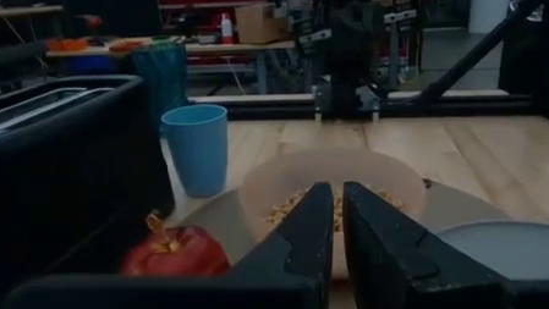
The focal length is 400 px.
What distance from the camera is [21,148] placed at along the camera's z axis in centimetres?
28.4

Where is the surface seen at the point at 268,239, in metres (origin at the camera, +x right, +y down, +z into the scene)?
(-0.001, 0.015, 0.073)

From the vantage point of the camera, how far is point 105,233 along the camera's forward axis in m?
0.366

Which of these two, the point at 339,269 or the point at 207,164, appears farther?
the point at 207,164

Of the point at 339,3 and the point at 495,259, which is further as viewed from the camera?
the point at 339,3

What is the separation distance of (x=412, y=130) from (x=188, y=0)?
4.002 m

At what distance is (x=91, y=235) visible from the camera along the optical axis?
0.347 meters

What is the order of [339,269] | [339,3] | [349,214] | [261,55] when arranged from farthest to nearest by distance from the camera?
[261,55] > [339,3] > [339,269] > [349,214]

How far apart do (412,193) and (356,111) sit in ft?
1.270

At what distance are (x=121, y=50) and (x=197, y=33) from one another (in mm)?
667

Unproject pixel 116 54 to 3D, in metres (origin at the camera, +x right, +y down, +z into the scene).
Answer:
(-1.104, -0.708, 2.841)

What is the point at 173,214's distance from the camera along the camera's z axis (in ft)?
1.579

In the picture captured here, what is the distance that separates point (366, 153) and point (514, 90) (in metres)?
0.553

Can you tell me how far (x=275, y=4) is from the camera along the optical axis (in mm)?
2610

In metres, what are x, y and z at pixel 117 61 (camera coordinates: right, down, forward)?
(-1.152, -0.691, 2.991)

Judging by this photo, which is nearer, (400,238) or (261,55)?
(400,238)

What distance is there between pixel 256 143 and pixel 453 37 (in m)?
5.667

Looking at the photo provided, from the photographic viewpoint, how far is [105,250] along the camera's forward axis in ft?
1.200

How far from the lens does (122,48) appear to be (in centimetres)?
286.5

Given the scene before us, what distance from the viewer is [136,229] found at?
1.353 ft

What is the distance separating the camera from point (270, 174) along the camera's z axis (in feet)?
1.464

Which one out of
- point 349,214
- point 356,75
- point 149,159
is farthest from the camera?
point 356,75

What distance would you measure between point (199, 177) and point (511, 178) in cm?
39.5
